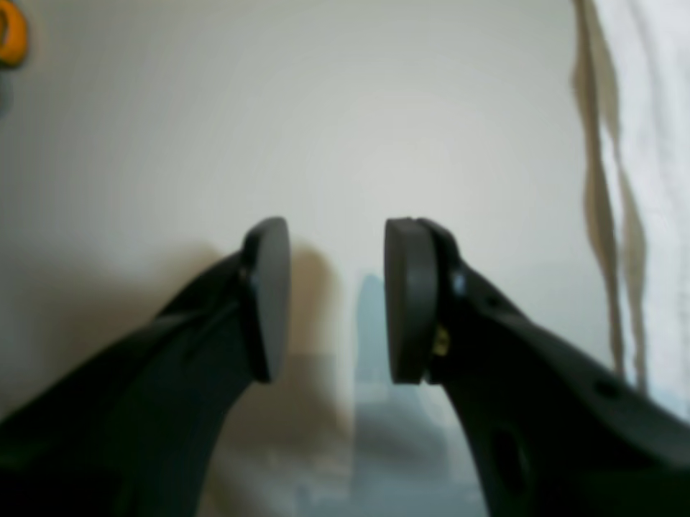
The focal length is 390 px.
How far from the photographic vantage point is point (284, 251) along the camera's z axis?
120 mm

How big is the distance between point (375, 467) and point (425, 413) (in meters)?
0.03

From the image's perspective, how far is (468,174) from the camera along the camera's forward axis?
155mm

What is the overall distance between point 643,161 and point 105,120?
0.27 meters

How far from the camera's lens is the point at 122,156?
0.22 metres

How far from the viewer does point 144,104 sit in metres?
0.22

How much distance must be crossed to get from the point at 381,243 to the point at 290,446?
99mm

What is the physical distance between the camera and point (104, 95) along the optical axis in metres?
0.23

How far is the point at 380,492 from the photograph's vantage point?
157 millimetres

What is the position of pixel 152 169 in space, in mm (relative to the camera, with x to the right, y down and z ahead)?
(-105, -48, 214)

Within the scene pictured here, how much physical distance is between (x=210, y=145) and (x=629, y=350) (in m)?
0.20

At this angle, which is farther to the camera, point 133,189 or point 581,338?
point 133,189

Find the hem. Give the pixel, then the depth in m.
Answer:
(656,199), 0.132 m

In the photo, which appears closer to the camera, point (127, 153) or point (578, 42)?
point (578, 42)

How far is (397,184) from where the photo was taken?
16.4 cm

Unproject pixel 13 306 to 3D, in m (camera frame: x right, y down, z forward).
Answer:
(-0.214, 0.031, 0.249)

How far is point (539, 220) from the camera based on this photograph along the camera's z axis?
0.477 ft
